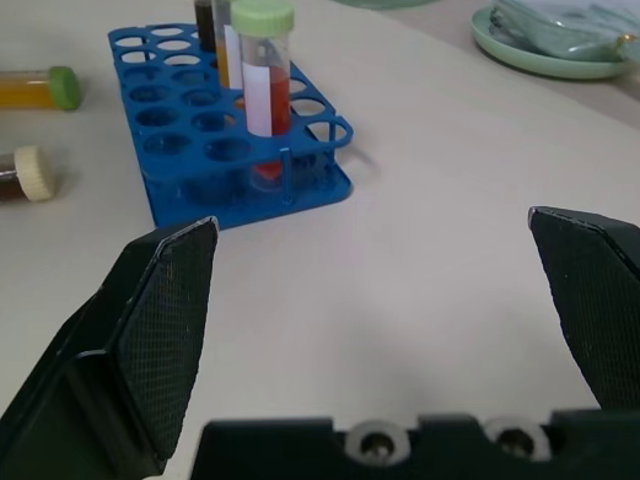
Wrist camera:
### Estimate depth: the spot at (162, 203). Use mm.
Roughly 304 mm.

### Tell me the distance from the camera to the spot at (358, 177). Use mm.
Approximately 338 mm.

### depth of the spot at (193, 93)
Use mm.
Maybe 334 mm.

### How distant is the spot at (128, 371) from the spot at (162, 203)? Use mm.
About 255 mm, straight-line.

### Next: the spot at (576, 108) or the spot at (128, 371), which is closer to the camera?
The closer one is the spot at (128, 371).

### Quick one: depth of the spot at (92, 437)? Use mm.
63 mm, roughly.

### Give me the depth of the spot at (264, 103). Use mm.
I'd estimate 277 mm.

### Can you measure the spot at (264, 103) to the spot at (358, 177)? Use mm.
Somewhere around 92 mm.

